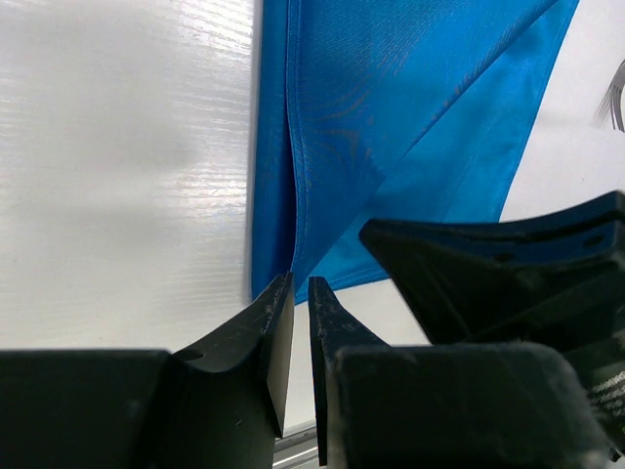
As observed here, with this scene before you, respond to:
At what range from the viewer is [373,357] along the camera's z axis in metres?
0.033

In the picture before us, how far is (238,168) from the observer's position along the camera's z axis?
0.205 meters

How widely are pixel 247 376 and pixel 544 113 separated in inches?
14.06

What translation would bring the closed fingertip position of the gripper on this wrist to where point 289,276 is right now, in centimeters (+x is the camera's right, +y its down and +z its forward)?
(-0.4, -0.2, 0.2)

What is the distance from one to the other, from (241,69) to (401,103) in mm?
106

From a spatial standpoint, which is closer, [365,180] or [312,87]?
[312,87]

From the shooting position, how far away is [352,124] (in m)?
0.227

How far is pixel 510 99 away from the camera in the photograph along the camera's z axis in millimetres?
291

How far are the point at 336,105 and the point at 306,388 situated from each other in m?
0.223

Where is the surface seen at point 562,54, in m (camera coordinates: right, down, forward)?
(0.199, -0.149, 0.303)

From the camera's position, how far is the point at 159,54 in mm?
163

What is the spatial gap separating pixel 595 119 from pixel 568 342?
0.322m

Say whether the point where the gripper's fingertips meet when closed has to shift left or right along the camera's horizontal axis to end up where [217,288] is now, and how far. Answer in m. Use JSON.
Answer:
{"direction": "left", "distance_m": 0.053}

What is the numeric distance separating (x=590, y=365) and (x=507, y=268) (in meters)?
0.049

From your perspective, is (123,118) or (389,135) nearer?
(123,118)

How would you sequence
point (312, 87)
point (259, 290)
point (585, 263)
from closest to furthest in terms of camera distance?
point (585, 263) → point (312, 87) → point (259, 290)

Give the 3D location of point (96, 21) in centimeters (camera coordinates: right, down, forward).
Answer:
(-8.6, -8.5, 14.8)

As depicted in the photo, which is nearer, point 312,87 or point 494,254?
point 494,254

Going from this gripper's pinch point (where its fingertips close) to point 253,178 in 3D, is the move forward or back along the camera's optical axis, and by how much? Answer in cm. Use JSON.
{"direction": "forward", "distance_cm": 6.2}

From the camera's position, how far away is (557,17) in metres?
0.280

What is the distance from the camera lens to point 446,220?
1.028 feet

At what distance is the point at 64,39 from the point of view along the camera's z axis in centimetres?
14.5

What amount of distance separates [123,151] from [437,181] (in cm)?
21.3

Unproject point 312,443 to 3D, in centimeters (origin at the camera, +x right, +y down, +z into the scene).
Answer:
(-0.3, 19.2, 35.9)

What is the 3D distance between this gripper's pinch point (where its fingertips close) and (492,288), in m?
0.088

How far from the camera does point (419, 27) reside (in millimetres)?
222

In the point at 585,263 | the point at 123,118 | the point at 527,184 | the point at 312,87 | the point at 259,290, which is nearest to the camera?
the point at 585,263
